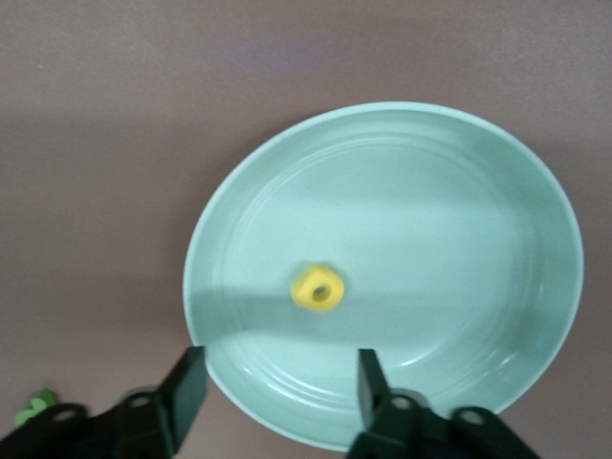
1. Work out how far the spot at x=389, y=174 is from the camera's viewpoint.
Looks like 0.184 meters.
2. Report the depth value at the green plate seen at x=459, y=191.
The camera is 0.186 meters from the green plate seen at x=459, y=191.
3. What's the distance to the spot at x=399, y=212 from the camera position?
Its depth is about 0.192 meters.
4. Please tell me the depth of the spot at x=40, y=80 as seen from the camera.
About 0.174 meters.
